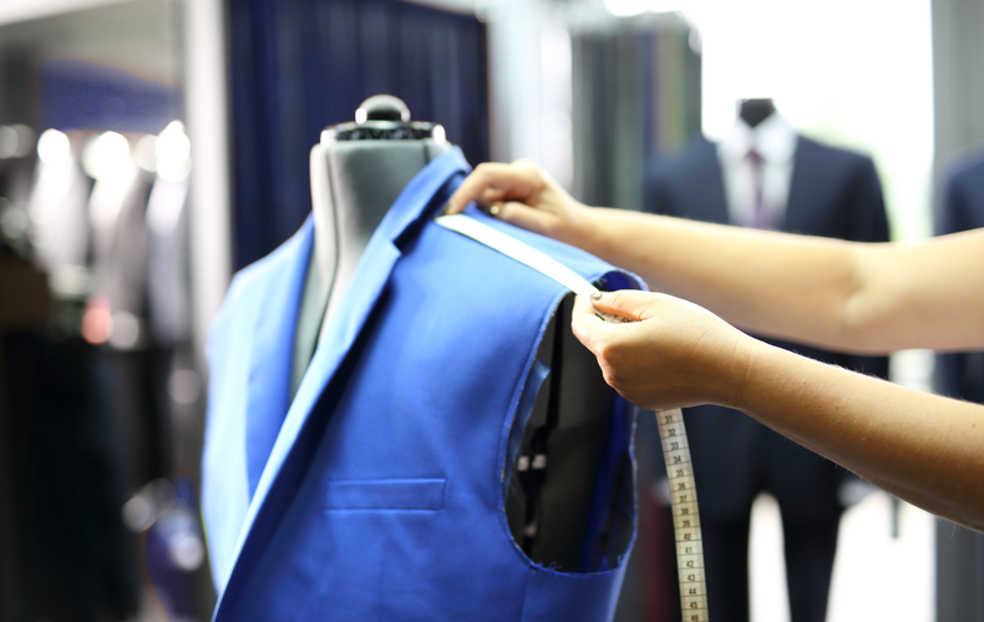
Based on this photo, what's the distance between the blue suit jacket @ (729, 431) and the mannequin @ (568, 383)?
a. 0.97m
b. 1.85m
a
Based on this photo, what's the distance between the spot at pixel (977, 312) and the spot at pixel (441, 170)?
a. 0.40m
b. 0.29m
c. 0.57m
c
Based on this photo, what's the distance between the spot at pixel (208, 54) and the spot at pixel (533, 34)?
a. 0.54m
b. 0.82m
b
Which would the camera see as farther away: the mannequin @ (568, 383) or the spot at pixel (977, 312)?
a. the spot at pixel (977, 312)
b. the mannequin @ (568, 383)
a
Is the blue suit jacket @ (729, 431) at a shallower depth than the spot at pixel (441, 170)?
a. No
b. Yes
a
